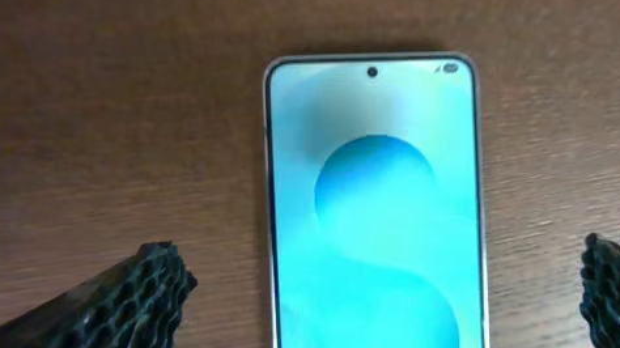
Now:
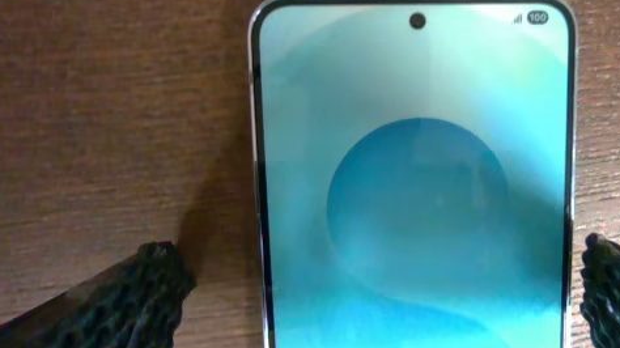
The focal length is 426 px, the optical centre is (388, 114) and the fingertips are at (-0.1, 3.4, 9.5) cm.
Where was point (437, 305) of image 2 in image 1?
[391, 264]
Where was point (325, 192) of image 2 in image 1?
[312, 187]
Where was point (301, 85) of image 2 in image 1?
[297, 115]
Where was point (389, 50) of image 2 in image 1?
[354, 91]
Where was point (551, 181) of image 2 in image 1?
[466, 179]
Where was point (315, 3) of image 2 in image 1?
[306, 61]
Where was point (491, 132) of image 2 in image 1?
[424, 145]
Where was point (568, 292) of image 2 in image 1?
[483, 256]
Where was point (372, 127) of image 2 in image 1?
[343, 142]
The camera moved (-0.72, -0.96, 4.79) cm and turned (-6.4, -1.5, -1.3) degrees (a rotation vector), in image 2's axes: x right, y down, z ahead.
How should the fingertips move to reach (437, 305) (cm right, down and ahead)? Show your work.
Same point in image 1: (391, 264)
Lens distortion: small
Without the rotation = (391, 264) rotated by (6.4, 1.5, 1.3) degrees = (399, 213)
Parallax in y = 213 − 305 = -92 px
Pixels from centre = 213 − 114 = 99 px
Depth = (focal length × move down − pixels from centre × move ahead) / parallax = (426 × (-0.96) − 99 × 4.79) / (-92) = (-408.96 − 474.21) / (-92) = -883.17 / (-92) = 9.6 cm
Right of the camera = (x − centre x) × depth / focal length = (437 − 388) × 9.6 / 426 = 1.1 cm
Down from the camera = (y − centre y) × depth / focal length = (305 − 114) × 9.6 / 426 = 4.3 cm
From the fingertips = (right, down, depth) − fingertips = (1.1, 4.3, 9.6) − (-0.1, 3.4, 9.5) = (1.2, 0.9, 0.1) cm
Between the fingers? yes
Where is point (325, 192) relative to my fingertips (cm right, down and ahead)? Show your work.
Same point in image 1: (312, 187)
Lens distortion: small
Without the rotation = (312, 187) rotated by (6.4, 1.5, 1.3) degrees = (323, 137)
Parallax in y = 137 − 192 = -55 px
Pixels from centre = 137 − 114 = 23 px
Depth = (focal length × move down − pixels from centre × move ahead) / parallax = (426 × (-0.96) − 23 × 4.79) / (-55) = (-408.96 − 110.17) / (-55) = -519.13 / (-55) = 9.4 cm
Right of the camera = (x − centre x) × depth / focal length = (325 − 388) × 9.4 / 426 = -1.4 cm
Down from the camera = (y − centre y) × depth / focal length = (192 − 114) × 9.4 / 426 = 1.7 cm
From the fingertips = (right, down, depth) − fingertips = (-1.4, 1.7, 9.4) − (-0.1, 3.4, 9.5) = (-1.3, -1.7, -0.1) cm
Between the fingers? maybe
